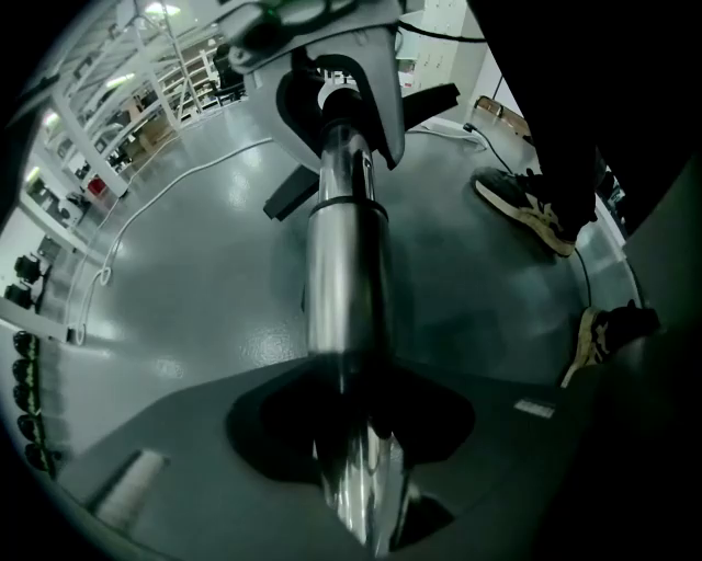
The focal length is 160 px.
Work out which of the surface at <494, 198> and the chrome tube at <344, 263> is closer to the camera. I'd say the chrome tube at <344, 263>.
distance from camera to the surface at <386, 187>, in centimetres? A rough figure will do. I'd say 28 centimetres.
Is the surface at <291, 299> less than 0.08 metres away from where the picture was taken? nope
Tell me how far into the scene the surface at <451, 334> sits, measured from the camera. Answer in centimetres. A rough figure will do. Depth: 18 centimetres.
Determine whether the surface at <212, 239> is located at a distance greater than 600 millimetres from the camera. nope
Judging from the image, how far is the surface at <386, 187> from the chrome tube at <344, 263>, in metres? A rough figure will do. About 0.25 metres.
